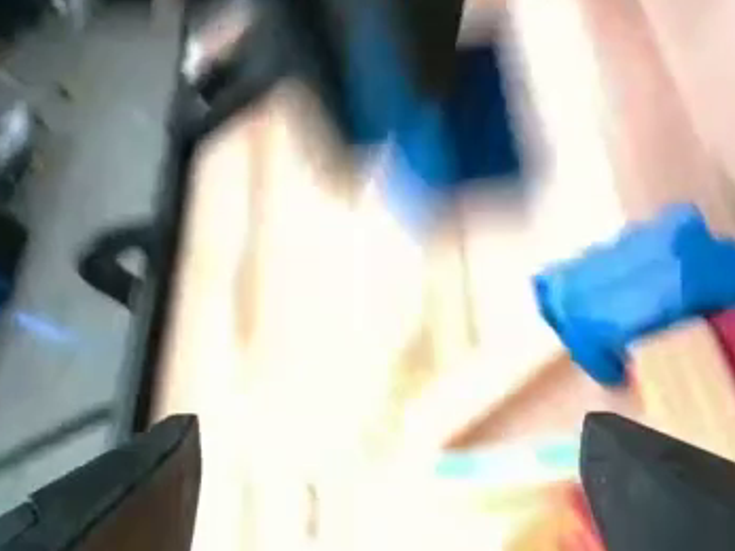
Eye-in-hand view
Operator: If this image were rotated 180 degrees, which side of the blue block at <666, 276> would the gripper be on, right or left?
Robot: right
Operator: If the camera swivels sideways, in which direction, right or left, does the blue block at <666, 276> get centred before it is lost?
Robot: right
